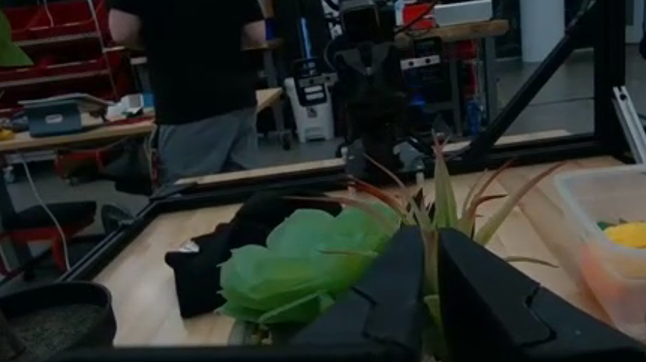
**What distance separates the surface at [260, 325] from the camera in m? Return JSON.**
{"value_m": 0.22}

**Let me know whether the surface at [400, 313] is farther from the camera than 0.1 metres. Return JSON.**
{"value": false}

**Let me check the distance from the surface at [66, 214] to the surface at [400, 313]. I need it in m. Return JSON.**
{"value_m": 3.01}

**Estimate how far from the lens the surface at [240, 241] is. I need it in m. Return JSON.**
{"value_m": 0.52}

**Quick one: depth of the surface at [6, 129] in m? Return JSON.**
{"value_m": 2.64}

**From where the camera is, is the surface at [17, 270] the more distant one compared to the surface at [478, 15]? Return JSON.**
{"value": true}

